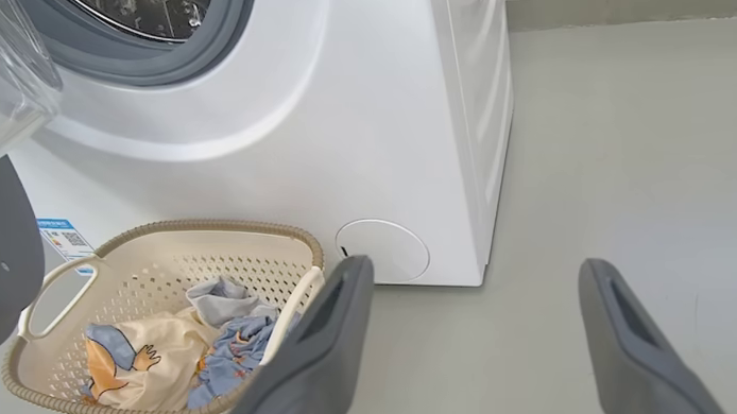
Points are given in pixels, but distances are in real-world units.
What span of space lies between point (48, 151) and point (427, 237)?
41.6 centimetres

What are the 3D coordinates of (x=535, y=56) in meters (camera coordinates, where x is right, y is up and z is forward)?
(0.326, 0.297, 0.994)

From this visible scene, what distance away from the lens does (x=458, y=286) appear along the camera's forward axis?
2.023ft

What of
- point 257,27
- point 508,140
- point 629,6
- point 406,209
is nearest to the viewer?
point 257,27

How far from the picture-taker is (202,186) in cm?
58.8

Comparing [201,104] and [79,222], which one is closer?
[201,104]

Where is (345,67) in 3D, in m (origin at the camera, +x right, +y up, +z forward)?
(-0.018, 0.114, 0.434)

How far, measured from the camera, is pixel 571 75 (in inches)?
35.92

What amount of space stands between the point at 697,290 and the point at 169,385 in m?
0.550

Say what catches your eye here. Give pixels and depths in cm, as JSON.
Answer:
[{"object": "clothes", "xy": [174, 343], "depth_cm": 58.3}]

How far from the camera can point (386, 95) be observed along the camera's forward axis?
1.450ft

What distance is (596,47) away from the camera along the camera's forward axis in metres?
0.969

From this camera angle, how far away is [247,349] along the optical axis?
0.563 meters

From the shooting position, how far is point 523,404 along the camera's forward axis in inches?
19.22

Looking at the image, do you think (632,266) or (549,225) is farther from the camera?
(549,225)

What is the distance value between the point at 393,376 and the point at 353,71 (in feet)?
1.023

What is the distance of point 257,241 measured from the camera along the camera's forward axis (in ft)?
1.971

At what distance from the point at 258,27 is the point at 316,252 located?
0.700 ft
